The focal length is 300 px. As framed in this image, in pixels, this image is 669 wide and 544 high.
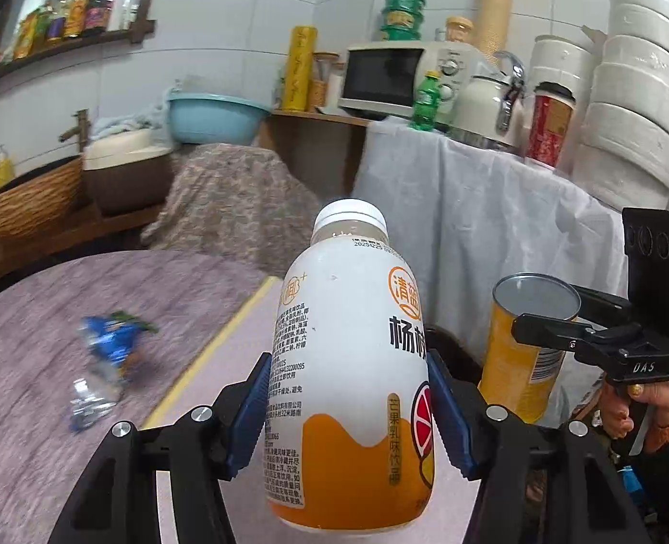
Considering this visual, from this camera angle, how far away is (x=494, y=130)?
482mm

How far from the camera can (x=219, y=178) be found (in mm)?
687

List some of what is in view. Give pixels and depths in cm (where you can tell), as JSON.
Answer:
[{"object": "wicker basket", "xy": [32, 199]}, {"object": "blue basin", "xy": [215, 117], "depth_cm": 66.9}, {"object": "microwave", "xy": [397, 79], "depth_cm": 69.1}, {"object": "green bottle", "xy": [429, 100], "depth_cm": 57.3}, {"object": "bench", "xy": [61, 391]}, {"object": "can", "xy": [522, 362], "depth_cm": 15.6}]

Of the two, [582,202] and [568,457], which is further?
[582,202]

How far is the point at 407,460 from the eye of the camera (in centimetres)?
6.7

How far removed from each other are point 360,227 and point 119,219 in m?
0.678

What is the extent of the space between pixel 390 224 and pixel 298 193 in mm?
367

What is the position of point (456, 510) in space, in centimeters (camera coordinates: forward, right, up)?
(15.7, 9.1, -18.3)

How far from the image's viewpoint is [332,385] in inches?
3.02

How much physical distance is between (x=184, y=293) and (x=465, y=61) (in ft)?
2.531

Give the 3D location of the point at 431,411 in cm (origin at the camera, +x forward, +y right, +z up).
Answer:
(9.0, 3.3, -4.8)

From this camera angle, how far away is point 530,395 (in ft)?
0.525

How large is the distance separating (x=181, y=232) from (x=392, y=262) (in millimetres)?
709

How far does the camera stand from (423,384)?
0.280 ft

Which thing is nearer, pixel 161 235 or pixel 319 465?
pixel 319 465

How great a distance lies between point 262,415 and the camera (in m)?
0.086

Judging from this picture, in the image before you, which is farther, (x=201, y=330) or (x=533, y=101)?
(x=533, y=101)

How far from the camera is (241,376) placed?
0.841 feet
